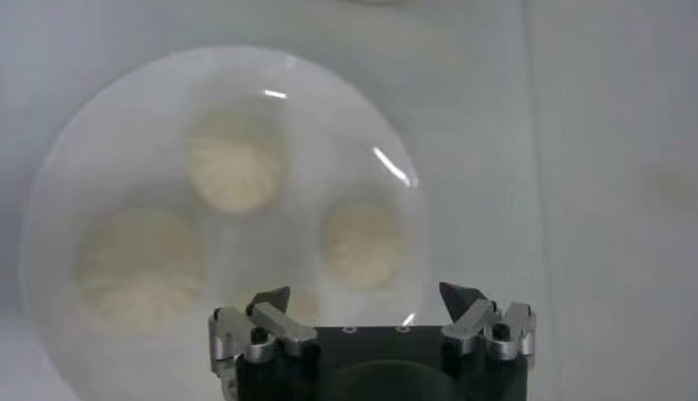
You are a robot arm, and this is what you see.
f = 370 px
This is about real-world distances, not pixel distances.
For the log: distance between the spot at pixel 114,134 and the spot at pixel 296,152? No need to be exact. About 14 centimeters.
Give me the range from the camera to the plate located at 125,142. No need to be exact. About 26 centimeters.
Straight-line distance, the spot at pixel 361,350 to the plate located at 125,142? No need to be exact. About 23 centimeters.
